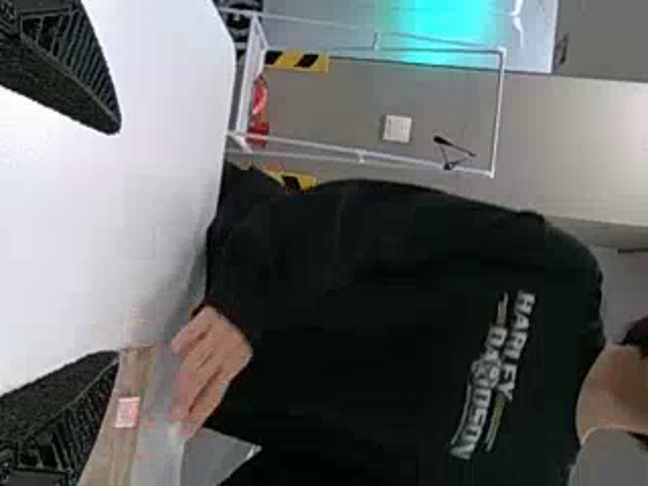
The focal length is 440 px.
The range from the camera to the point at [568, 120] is 213.7 cm.
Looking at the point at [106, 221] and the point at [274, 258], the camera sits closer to the point at [106, 221].
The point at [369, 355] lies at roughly 57.2 cm from the camera.
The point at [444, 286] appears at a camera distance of 57.0 cm.
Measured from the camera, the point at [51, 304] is 30.4 cm away.
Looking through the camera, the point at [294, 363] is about 58.1 cm away.
